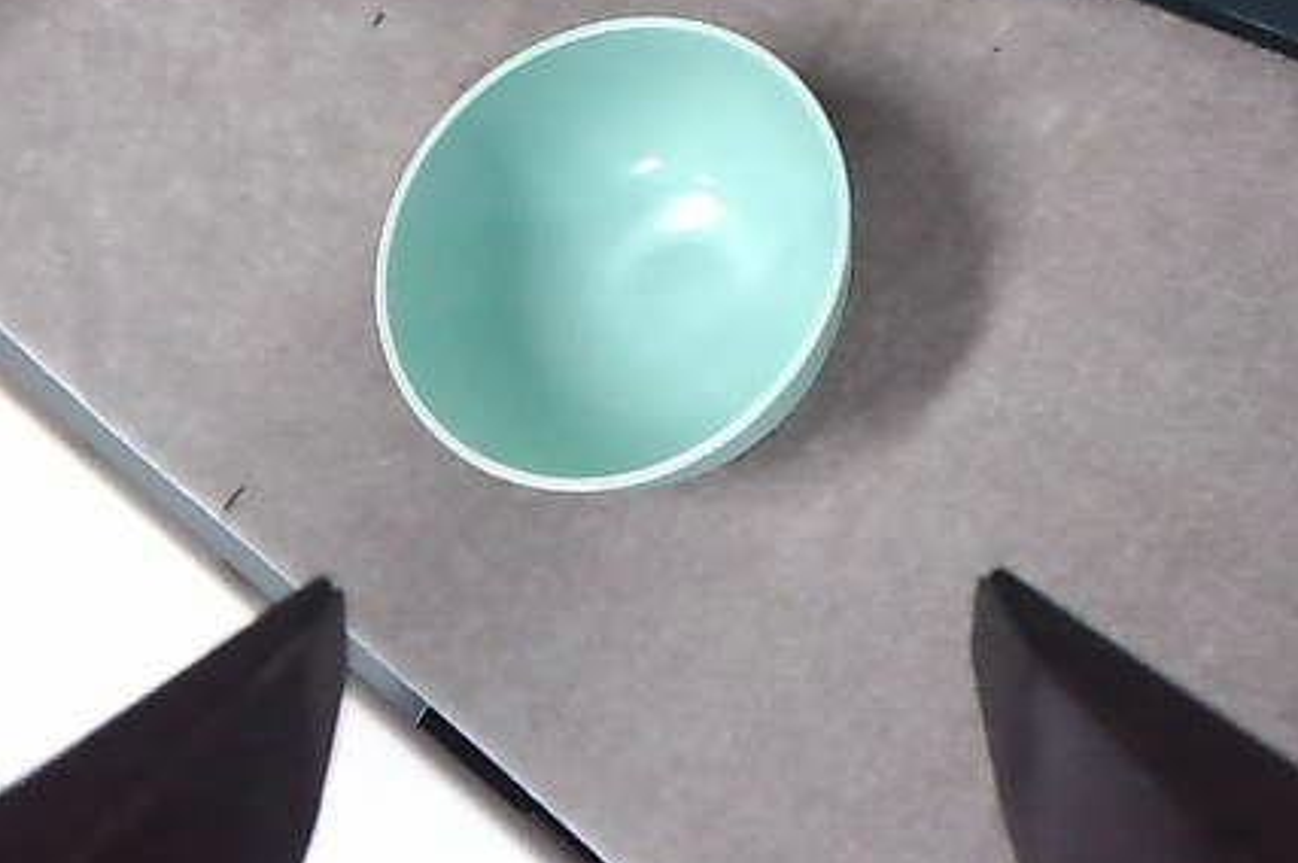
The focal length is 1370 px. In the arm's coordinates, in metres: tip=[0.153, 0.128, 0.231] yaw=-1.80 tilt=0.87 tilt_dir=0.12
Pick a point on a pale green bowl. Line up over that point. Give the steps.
Pale green bowl: at (618, 241)
Going straight down, the gripper lands at: (1008, 798)
Error right in the image ≈ -0.089 m
Error up in the image ≈ 0.145 m
Image right, in the arm's axes = (cos(yaw), sin(yaw)) = (cos(-1.80), sin(-1.80)) = (-0.227, -0.974)
Image up, in the arm's axes = (-sin(yaw), cos(yaw)) = (0.974, -0.227)
Move = error right × image right + error up × image up = -0.089 × (-0.227, -0.974) + 0.145 × (0.974, -0.227) = (0.161, 0.054) m
Goal = tip + move = (0.153, 0.128) + (0.161, 0.054) = (0.314, 0.182) m
Distance to move = √(0.161² + 0.054²) = 0.170 m
Lined up before the move (within 0.02 m)? 0.170 ≥ 0.02, so no
